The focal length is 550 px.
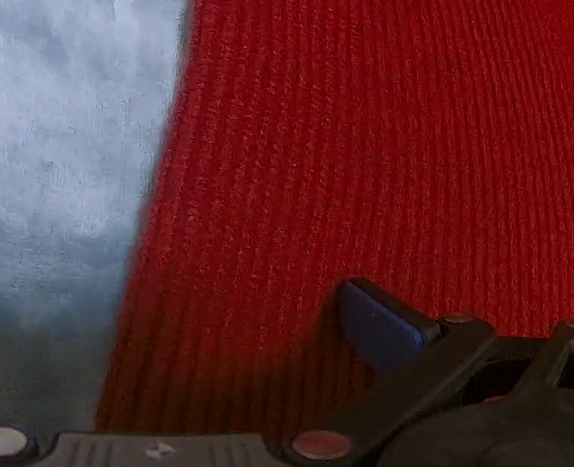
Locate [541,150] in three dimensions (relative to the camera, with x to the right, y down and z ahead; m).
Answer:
(0.099, -0.027, 0.194)

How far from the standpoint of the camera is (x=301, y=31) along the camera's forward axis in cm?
17.2

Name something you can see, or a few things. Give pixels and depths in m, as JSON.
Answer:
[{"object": "red knitted sweater", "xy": [439, 67], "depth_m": 0.188}]

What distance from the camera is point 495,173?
18.3 centimetres

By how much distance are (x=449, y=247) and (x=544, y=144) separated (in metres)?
0.066

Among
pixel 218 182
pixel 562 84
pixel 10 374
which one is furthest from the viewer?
pixel 562 84

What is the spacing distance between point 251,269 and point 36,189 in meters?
0.064

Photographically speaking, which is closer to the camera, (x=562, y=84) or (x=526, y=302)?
(x=526, y=302)

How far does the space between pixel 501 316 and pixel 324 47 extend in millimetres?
106

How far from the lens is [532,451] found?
0.207 feet

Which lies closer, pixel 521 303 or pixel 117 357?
pixel 117 357

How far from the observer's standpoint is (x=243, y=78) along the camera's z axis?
6.35 inches

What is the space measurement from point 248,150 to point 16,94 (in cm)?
7.2

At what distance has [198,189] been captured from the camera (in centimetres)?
14.9

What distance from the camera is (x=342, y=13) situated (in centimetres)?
17.9

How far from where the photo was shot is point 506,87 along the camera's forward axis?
7.72 inches

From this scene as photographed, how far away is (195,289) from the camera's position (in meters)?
0.142

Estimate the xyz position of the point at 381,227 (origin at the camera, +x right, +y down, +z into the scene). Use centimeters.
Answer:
(2.8, -0.1, 16.4)
